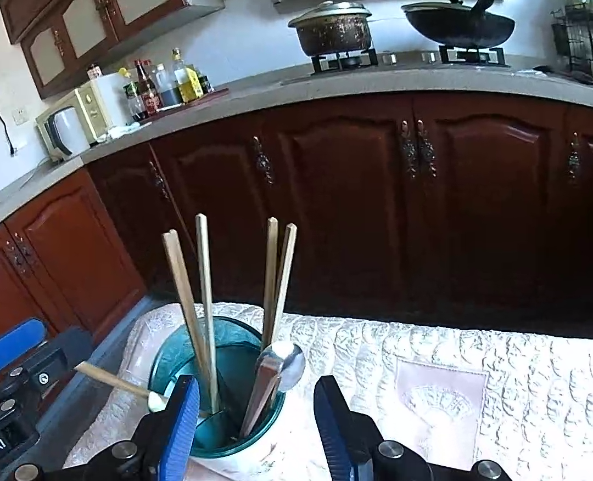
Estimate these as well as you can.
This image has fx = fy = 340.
Relative to the camera, point (413, 114) sits at a depth of 734mm.
The camera sees point (61, 291) at a depth of 1046mm.
From the lens, point (499, 454) is about 238mm away.
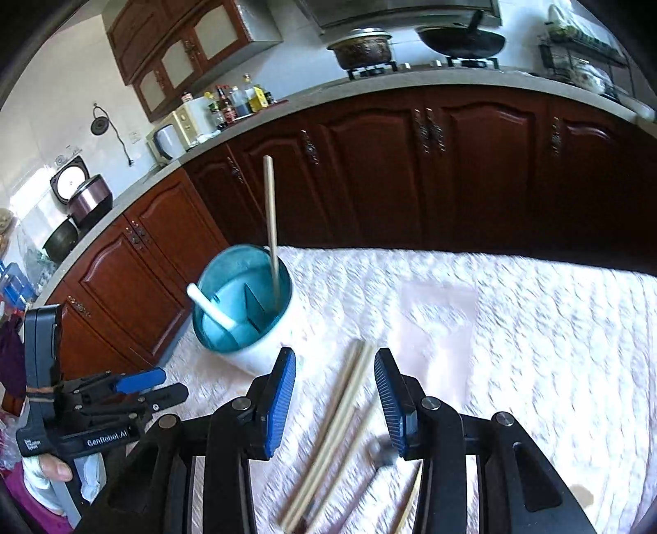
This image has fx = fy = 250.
Relative to the camera, point (151, 310) sits at a depth of 1038mm.
The camera sees point (382, 346) at a depth of 291mm.
From the lens, point (417, 201) is about 824mm away.
